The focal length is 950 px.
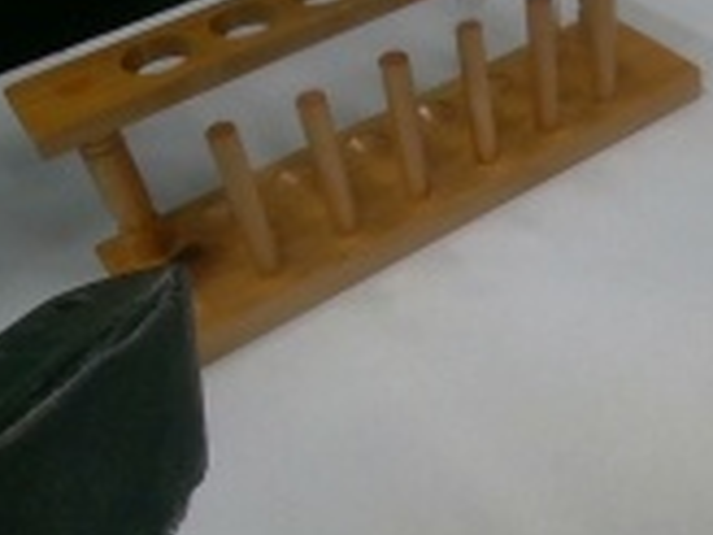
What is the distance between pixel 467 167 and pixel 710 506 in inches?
6.30

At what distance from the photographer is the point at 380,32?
1.543 feet

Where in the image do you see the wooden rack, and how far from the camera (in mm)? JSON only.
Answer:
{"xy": [363, 119], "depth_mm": 421}

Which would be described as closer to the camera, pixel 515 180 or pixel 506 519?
pixel 506 519

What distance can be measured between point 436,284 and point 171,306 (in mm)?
257

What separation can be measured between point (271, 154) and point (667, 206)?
0.169 m

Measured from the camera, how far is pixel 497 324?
319 mm

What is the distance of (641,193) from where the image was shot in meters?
0.349

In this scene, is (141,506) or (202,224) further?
(202,224)

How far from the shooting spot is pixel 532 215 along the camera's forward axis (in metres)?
0.354

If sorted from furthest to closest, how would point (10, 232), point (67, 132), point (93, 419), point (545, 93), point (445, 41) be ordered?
point (445, 41) → point (10, 232) → point (545, 93) → point (67, 132) → point (93, 419)

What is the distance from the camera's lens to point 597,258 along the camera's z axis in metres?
0.330

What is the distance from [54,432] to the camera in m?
0.070

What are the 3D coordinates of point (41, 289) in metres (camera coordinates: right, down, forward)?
(-0.113, 0.008, 0.383)

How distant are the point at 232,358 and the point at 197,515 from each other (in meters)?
0.060

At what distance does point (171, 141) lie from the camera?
0.436 m

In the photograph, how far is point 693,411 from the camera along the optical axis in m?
0.275

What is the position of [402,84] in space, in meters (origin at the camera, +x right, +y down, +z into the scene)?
(0.016, -0.061, 0.317)
